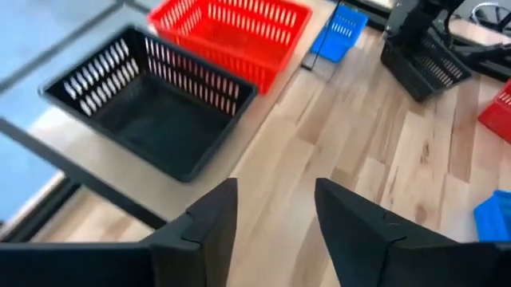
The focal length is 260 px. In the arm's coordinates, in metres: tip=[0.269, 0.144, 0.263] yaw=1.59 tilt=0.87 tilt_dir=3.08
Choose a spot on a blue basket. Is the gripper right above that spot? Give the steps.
Blue basket: pixel (492, 212)
Going straight down, the gripper lands at: (245, 261)
Offset right in the image ≈ 0.361 m
Offset up in the image ≈ 0.064 m
Image right, in the arm's axes = (cos(yaw), sin(yaw)) = (cos(1.59), sin(1.59)) = (-0.019, 1.000)
Image up, in the arm's axes = (-sin(yaw), cos(yaw)) = (-1.000, -0.019)
Move = offset right × image right + offset up × image up = 0.361 × (-0.019, 1.000) + 0.064 × (-1.000, -0.019) = (-0.071, 0.360) m
New position = tip + move = (0.269, 0.144) + (-0.071, 0.360) = (0.198, 0.504) m
Length of the move = √((-0.071)² + 0.360²) = 0.367 m
Lined up (within 0.02 m)? 0.367 ≥ 0.02, so no
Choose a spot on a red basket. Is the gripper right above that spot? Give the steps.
Red basket: pixel (242, 32)
Going straight down, the gripper lands at: (245, 261)
Offset right in the image ≈ -0.020 m
Offset up in the image ≈ 0.270 m
Image right, in the arm's axes = (cos(yaw), sin(yaw)) = (cos(1.59), sin(1.59)) = (-0.019, 1.000)
Image up, in the arm's axes = (-sin(yaw), cos(yaw)) = (-1.000, -0.019)
Move = offset right × image right + offset up × image up = -0.020 × (-0.019, 1.000) + 0.270 × (-1.000, -0.019) = (-0.270, -0.025) m
New position = tip + move = (0.269, 0.144) + (-0.270, -0.025) = (-0.001, 0.119) m
Length of the move = √((-0.270)² + (-0.025)²) = 0.271 m
Lined up (within 0.02 m)? 0.271 ≥ 0.02, so no
